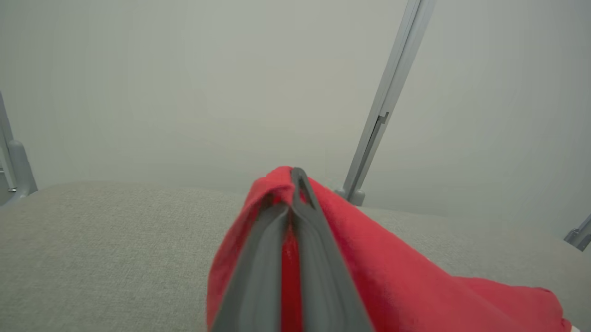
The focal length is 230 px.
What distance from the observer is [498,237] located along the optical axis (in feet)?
1.34

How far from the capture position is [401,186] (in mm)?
735

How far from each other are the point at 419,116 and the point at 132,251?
697 millimetres

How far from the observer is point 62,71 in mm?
512

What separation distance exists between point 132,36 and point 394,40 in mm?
610

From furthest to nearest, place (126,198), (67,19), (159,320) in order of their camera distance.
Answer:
(67,19)
(126,198)
(159,320)

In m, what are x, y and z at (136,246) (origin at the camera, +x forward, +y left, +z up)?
(0.252, 0.180, -0.100)

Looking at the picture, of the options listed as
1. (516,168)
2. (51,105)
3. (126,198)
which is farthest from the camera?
(516,168)

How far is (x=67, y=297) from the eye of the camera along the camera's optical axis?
18.9 cm

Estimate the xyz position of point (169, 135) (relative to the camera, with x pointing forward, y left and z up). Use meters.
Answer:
(0.602, 0.335, 0.064)

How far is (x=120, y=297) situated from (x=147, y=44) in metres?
0.52

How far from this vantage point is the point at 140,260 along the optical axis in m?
0.24

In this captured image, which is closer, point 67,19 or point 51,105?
point 67,19

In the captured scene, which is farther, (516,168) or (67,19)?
(516,168)

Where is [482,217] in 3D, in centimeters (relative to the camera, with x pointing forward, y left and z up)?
(80.9, -68.5, -21.5)

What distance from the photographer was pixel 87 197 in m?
0.32

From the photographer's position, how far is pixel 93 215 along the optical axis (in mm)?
287

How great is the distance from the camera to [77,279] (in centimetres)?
20.6

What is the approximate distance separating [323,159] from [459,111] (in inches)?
16.03

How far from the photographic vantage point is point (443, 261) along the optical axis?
0.32m

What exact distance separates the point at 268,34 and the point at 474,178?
0.77 meters

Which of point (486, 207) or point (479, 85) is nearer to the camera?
point (479, 85)

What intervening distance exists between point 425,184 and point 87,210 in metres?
0.83
